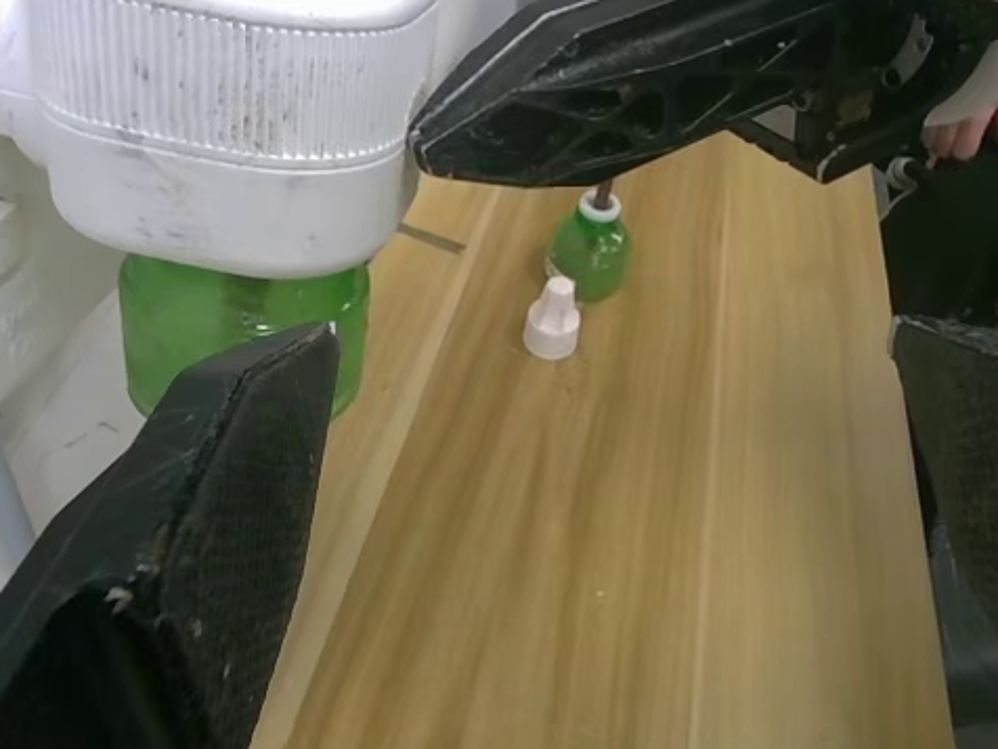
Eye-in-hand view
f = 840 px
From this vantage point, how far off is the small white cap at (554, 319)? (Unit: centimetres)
The range from the camera to the small white cap at (554, 319) is 40.9 cm.
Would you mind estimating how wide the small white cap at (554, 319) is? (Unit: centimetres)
A grasp on the small white cap at (554, 319) requires a jaw opening of about 2.5 cm.
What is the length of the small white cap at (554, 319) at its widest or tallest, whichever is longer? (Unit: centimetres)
End to end, the small white cap at (554, 319) spans about 4.3 cm.
